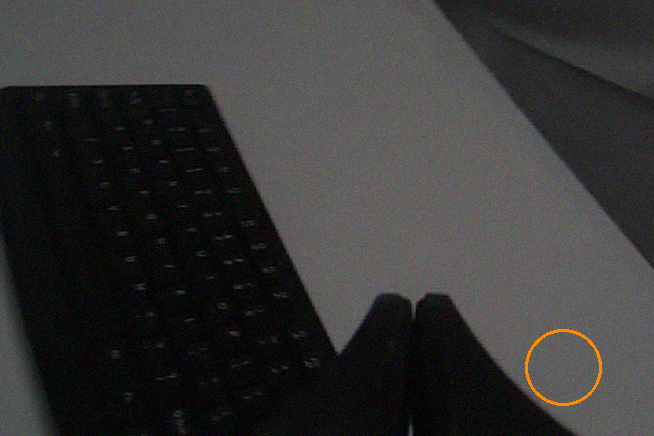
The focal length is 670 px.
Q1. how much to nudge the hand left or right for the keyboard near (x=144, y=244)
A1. Left: 15 cm

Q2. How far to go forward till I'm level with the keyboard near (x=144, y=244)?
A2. 26 cm

